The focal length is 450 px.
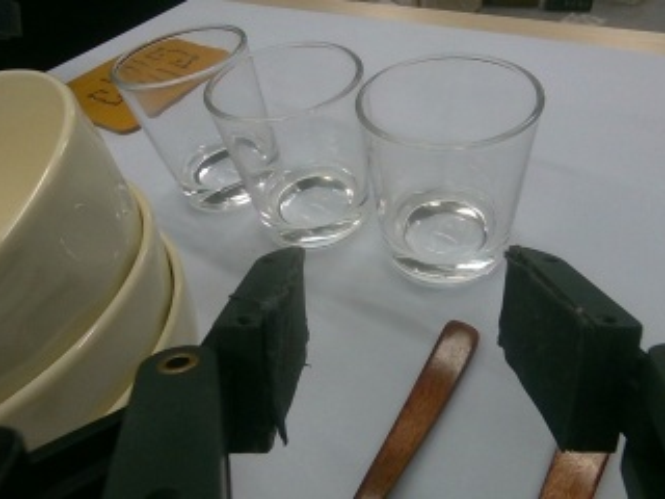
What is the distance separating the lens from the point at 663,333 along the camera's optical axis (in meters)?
0.182

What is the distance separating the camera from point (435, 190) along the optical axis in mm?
171

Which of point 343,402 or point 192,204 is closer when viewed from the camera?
point 343,402

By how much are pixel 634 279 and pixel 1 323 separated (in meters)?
0.236

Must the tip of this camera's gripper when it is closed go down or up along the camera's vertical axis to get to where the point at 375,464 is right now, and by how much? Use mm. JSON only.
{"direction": "down", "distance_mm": 71}

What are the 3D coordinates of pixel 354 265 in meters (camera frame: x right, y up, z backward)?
(0.012, -0.008, -0.237)

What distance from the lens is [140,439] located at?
0.178 ft

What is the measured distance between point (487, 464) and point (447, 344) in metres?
0.049

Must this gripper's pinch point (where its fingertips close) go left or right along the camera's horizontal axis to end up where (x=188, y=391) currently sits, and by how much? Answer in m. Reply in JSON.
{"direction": "left", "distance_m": 0.036}

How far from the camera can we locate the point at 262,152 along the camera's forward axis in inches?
7.91

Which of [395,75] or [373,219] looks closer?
[395,75]

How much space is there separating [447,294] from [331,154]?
0.086m

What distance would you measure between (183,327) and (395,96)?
5.27 inches

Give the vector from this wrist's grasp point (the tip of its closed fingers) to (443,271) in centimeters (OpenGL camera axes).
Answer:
(3.6, -0.4, -9.8)

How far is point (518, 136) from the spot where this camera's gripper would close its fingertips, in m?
0.079

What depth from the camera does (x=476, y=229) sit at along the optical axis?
0.189 meters

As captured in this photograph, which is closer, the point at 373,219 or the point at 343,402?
the point at 343,402

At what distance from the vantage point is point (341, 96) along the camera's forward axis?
18.8 cm

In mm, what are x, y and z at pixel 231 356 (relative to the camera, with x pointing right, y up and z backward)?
(-16, -17, -73)

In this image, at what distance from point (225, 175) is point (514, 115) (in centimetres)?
16.1

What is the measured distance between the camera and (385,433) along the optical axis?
0.175m

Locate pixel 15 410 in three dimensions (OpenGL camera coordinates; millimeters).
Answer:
(-71, -36, -107)

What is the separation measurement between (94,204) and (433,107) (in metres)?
0.155

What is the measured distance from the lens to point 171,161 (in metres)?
0.263

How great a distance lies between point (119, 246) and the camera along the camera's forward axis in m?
0.127

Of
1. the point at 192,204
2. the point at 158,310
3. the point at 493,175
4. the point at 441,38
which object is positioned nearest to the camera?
the point at 158,310

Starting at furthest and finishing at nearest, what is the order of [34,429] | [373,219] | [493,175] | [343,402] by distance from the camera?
[373,219]
[343,402]
[493,175]
[34,429]
